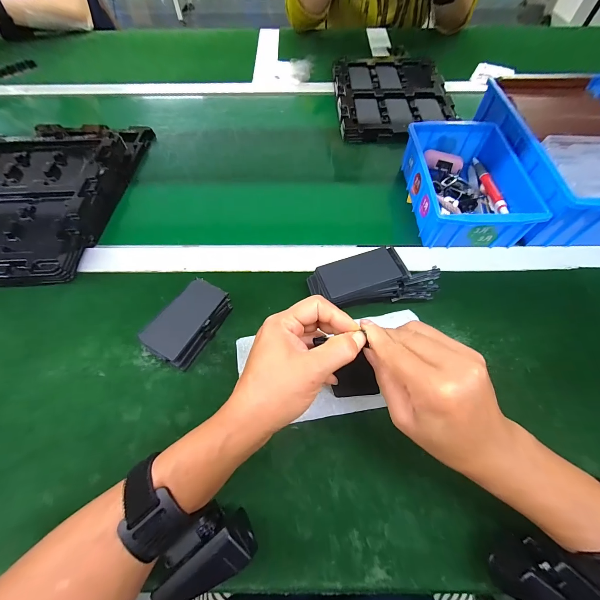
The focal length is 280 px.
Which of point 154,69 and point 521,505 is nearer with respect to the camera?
point 521,505

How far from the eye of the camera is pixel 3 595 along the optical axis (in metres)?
0.17

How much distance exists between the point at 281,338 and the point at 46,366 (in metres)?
0.27

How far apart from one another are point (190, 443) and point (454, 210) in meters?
0.41

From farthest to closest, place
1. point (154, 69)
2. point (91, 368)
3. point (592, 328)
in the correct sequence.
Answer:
1. point (154, 69)
2. point (592, 328)
3. point (91, 368)

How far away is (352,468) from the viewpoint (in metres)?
0.26

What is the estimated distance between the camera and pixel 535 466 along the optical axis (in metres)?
0.19

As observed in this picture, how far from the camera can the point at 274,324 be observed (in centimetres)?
21.6

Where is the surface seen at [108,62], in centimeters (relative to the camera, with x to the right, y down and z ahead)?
(-45.6, -56.4, 67.3)

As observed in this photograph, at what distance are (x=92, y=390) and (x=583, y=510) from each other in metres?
0.41

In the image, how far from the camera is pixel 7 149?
44.7cm

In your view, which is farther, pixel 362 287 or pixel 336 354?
pixel 362 287

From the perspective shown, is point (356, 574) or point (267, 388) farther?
point (356, 574)

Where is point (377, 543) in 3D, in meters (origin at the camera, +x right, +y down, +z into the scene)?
(0.063, 0.198, 0.230)

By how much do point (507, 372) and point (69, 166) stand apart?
2.158ft

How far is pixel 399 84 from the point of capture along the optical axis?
0.56m

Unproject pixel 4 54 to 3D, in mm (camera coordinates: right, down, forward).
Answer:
(-673, -560, 645)

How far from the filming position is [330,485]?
24.9 cm

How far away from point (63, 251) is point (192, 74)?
59.4 cm

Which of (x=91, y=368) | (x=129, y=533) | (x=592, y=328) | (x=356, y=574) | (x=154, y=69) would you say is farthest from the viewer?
(x=154, y=69)

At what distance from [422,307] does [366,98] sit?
0.45 metres

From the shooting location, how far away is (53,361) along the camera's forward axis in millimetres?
304

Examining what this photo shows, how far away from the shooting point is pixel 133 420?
10.90 inches
